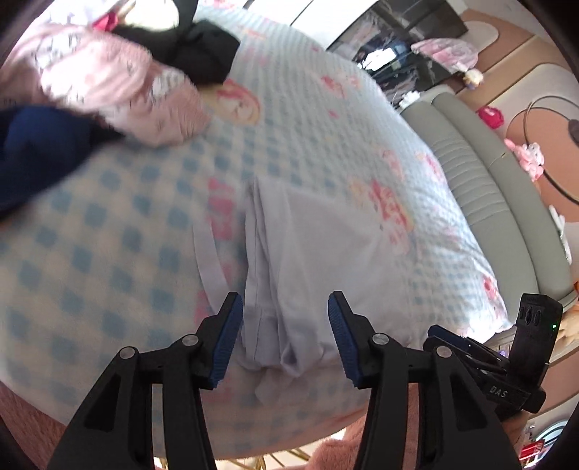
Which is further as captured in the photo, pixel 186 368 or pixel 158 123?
pixel 158 123

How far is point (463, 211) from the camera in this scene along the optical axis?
0.750m

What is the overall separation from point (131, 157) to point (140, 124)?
27 millimetres

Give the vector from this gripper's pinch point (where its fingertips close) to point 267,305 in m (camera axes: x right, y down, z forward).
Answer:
(-0.012, 0.013, 0.026)

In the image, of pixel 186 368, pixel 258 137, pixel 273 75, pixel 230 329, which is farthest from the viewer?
pixel 273 75

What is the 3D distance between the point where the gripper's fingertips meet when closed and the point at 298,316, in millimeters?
28

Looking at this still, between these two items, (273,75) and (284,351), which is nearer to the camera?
(284,351)

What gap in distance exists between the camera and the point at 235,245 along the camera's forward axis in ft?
0.562

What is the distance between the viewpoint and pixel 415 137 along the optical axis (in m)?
0.803

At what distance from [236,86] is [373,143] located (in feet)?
1.522

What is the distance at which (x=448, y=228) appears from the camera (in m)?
0.568

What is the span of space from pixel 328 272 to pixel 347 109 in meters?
0.659

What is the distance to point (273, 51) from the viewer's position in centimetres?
51.8

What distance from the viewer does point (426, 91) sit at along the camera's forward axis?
1.077 m

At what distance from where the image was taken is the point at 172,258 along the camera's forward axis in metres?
0.135

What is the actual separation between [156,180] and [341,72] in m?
1.066

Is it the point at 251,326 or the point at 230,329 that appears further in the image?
the point at 251,326

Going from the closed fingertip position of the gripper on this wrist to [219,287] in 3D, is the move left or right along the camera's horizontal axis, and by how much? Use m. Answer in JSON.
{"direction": "left", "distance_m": 0.045}

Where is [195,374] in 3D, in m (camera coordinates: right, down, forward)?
(-0.030, 0.046, 0.062)

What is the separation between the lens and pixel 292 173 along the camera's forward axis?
0.258 m

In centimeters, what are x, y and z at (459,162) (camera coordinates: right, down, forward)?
(88.6, -39.1, 81.4)

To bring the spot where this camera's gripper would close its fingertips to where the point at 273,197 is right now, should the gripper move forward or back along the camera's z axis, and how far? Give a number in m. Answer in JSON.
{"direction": "forward", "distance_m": 0.054}

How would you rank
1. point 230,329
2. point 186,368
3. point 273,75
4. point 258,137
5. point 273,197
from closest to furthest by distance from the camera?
point 186,368 < point 230,329 < point 273,197 < point 258,137 < point 273,75

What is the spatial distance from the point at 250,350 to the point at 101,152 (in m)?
0.186

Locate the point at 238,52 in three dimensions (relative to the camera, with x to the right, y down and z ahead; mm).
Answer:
(-111, -461, 394)

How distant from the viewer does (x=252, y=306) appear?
151mm

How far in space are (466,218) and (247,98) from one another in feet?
3.180
